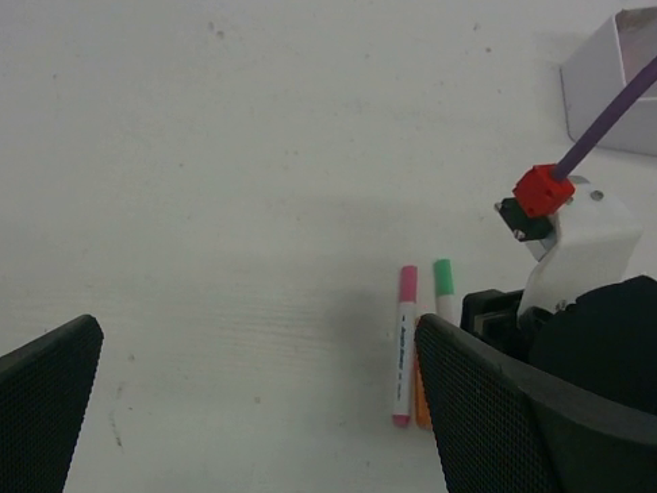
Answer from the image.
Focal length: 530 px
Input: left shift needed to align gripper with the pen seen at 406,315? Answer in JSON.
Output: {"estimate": false}
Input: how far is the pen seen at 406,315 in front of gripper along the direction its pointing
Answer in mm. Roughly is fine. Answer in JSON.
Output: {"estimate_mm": 162}
